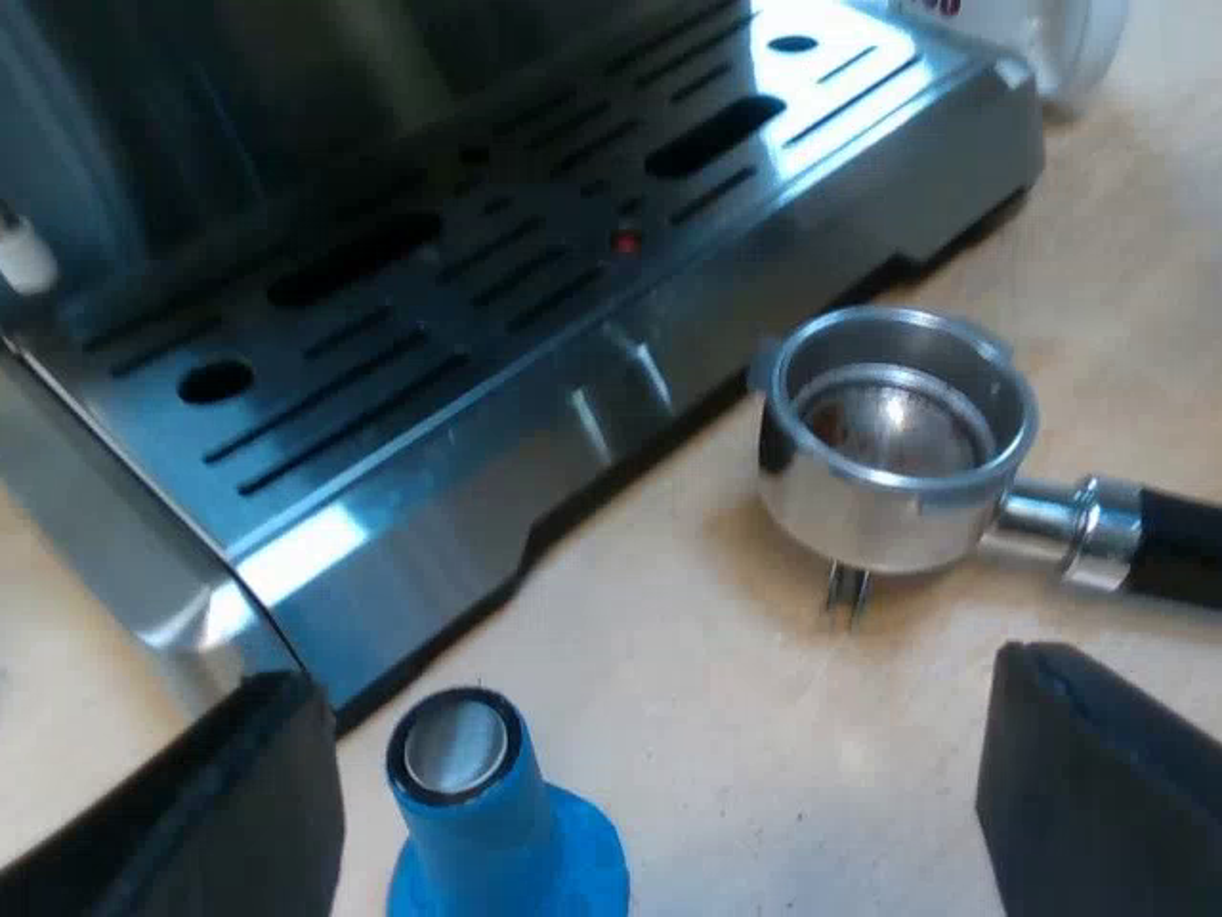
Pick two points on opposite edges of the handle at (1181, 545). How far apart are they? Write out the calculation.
True size: about 2.3 cm
Opposite edges: (1172, 598), (1190, 500)
Size in the image = sqrt((1190 - 1172)^2 + (598 - 500)^2) = 100 px
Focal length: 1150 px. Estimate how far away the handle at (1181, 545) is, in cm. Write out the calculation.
Distance from the camera = focal length * true size / size in the image = 1150 * 2.3 / 100 = 26.4 cm
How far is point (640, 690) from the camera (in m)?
0.287
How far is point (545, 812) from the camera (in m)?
0.219
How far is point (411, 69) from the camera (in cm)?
36.1
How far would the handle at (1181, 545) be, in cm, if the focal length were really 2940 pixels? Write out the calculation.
Distance from the camera = focal length * true size / size in the image = 2940 * 2.3 / 100 = 67.6 cm
